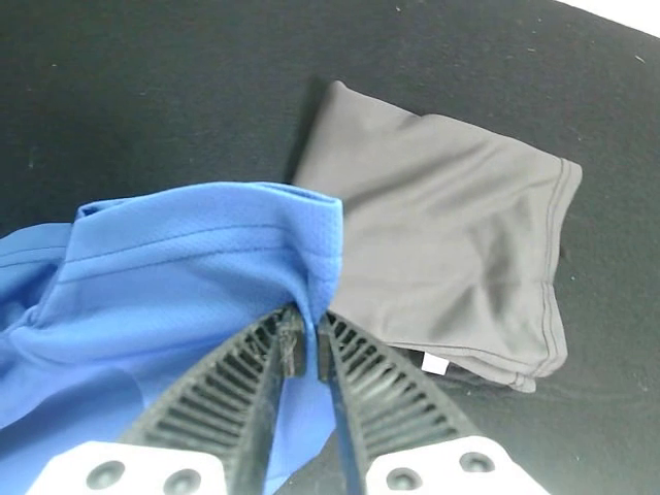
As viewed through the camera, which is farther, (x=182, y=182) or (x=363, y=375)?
(x=182, y=182)

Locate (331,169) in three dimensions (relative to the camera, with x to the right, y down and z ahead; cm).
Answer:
(0.4, -4.4, 28.6)

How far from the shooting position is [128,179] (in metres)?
0.283

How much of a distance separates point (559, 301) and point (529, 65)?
17.7 cm

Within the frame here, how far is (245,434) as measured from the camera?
8.5cm

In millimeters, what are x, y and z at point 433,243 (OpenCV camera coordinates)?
(67, 2, 287)

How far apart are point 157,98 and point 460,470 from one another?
11.20 inches

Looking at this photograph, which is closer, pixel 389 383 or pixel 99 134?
pixel 389 383

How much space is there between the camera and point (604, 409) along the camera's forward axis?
31.2 cm

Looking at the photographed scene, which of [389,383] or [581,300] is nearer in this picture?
[389,383]

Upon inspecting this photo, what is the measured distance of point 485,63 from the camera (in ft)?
1.139

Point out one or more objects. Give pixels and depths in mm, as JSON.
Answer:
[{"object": "folded grey shirt", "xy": [454, 268], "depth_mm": 286}]

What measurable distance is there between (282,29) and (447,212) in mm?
167

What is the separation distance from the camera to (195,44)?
30.7cm

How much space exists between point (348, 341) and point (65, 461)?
0.062m

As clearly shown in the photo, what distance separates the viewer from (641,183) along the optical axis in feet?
1.160

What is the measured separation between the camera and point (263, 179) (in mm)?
299

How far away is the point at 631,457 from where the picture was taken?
0.308 metres
